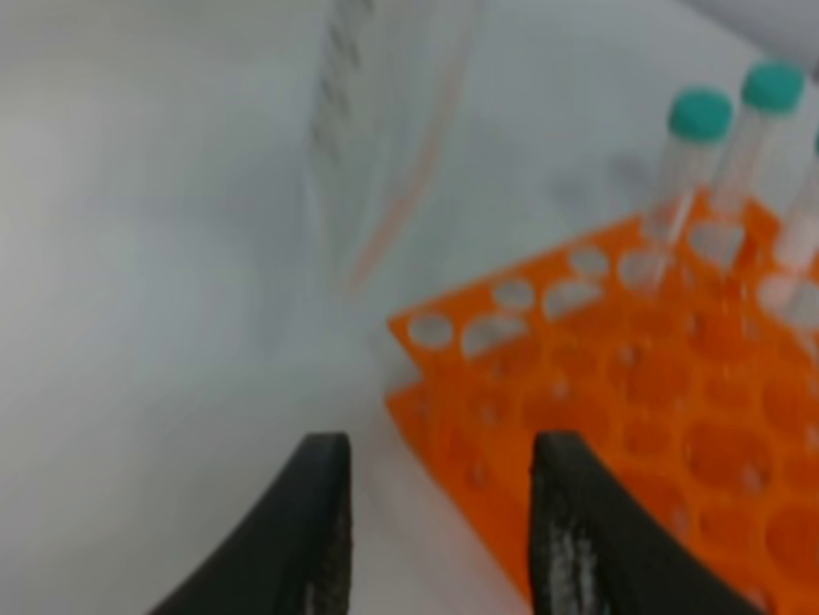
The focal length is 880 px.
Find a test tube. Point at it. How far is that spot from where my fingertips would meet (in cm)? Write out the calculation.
Where the fingertips would meet: pixel (433, 488), depth ≈ 12.0 cm
Test tube: pixel (774, 84), depth ≈ 32.1 cm
Forward = object depth - fingertip depth = 32.1 - 12.0 = 20.1 cm
Right of the fingertips ≈ 12.7 cm
Down from the fingertips ≈ -9.6 cm
Straight-line distance = sqrt(forward^2 + right^2 + down^2) = sqrt(20.1^2 + 12.7^2 + (-9.6)^2) = 25.6 cm
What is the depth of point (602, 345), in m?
0.316
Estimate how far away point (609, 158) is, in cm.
47.4
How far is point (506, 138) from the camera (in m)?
0.480
